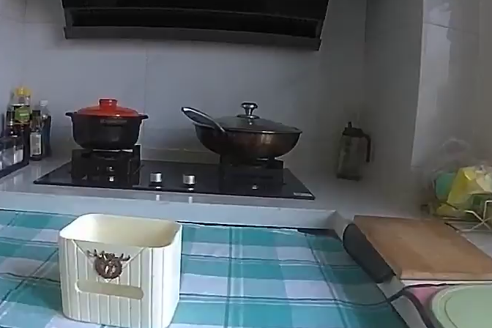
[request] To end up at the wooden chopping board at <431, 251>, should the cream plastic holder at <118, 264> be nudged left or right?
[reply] right
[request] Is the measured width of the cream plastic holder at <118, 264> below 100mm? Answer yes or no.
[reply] no
